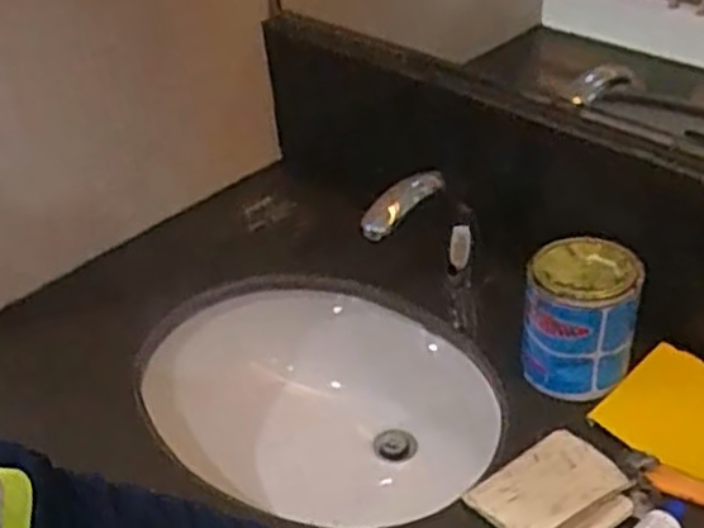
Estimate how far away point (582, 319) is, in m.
0.834
